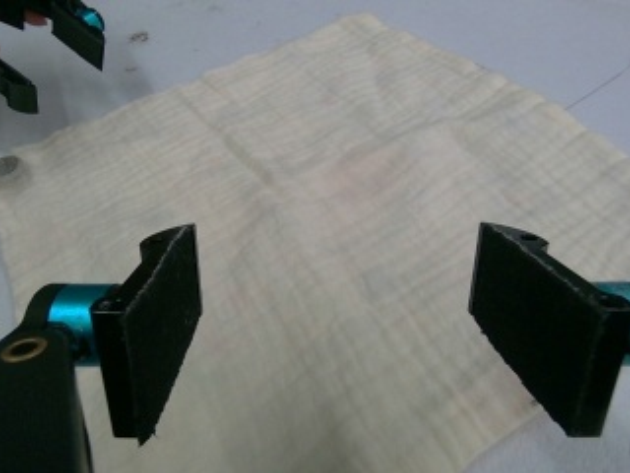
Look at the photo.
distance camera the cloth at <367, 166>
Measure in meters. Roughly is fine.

0.23 meters.

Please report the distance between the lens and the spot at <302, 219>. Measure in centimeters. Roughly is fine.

21 centimeters.

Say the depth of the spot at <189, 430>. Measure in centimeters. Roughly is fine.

15 centimeters.

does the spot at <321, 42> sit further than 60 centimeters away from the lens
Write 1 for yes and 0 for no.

0

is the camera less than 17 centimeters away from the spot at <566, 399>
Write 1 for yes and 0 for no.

1

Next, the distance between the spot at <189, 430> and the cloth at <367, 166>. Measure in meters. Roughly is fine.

0.15 meters.

